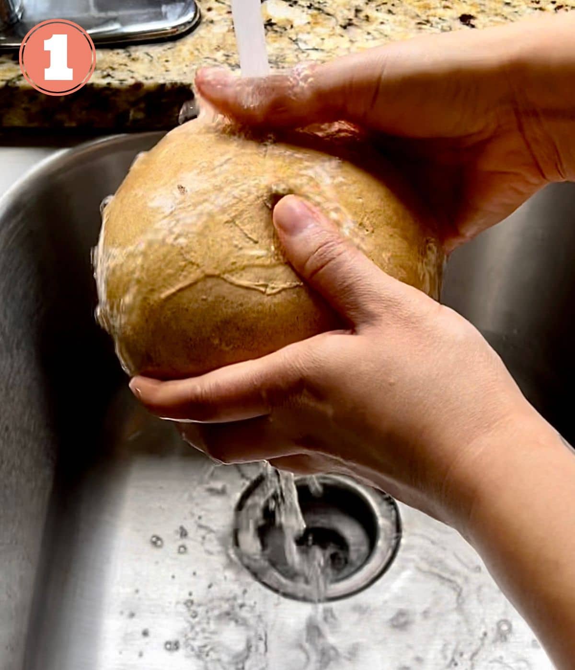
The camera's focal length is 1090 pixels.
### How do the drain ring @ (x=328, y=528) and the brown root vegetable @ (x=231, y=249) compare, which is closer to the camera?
the brown root vegetable

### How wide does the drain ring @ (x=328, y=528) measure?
11.2 centimeters

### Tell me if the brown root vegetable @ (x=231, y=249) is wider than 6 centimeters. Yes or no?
yes

